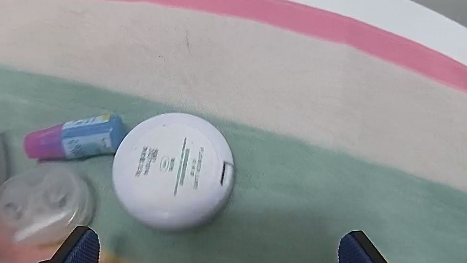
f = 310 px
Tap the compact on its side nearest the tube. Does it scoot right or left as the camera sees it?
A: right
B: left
A: right

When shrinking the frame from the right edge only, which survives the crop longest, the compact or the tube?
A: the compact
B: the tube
B: the tube

